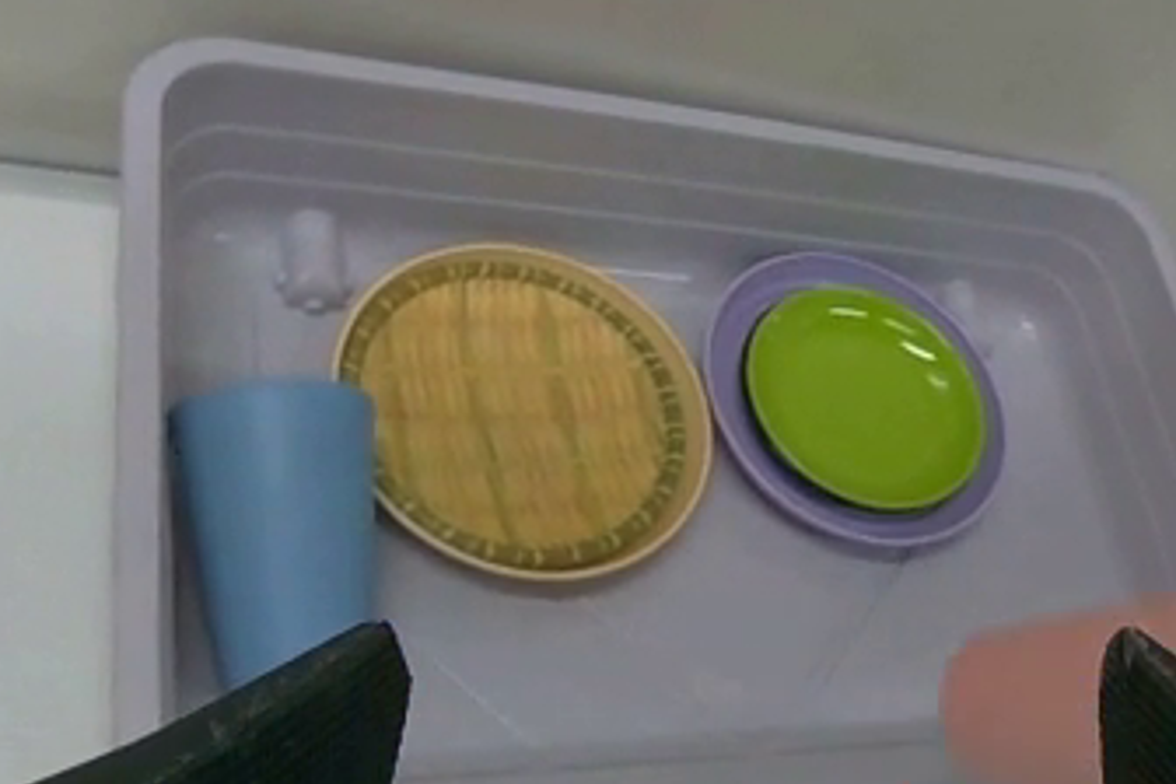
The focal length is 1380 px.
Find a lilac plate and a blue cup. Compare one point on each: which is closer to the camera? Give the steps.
Lilac plate: at (778, 278), depth ≈ 83.2 cm
Blue cup: at (274, 453), depth ≈ 57.5 cm
Comparison: 57.5 < 83.2
Closer: blue cup
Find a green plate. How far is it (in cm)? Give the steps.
Pixel: (862, 393)
Edge pixels: (774, 307), (955, 487)
Size in the image = √((955 - 774)² + (487 - 307)²) = 255 px
Actual size ≈ 15.2 cm
Distance from the camera = focal length × actual size / size in the image = 1380 × 15.2 / 255 = 82.3 cm
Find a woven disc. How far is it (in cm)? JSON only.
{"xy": [544, 428], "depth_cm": 72.1}
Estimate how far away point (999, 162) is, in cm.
84.1
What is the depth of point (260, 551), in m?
0.569
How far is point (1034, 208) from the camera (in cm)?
87.3
